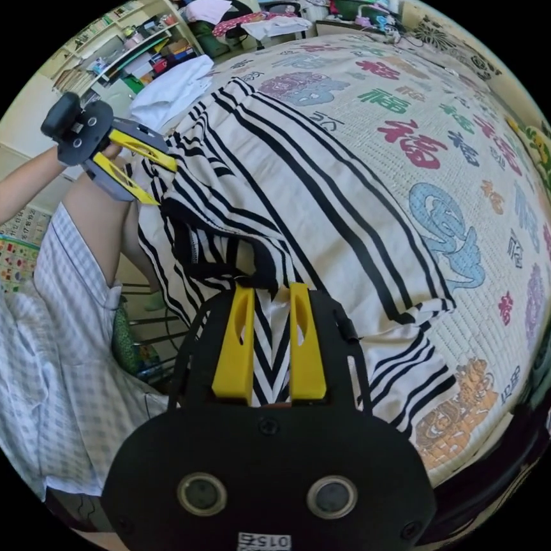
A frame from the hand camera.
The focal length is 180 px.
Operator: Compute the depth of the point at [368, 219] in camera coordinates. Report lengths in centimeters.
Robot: 16.2 cm
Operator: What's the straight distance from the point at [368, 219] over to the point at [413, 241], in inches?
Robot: 2.1 in
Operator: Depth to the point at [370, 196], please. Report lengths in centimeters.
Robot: 16.7 cm
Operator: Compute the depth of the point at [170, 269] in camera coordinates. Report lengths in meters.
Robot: 0.223 m
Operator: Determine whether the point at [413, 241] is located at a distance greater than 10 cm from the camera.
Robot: yep
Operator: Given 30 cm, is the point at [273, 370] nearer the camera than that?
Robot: yep
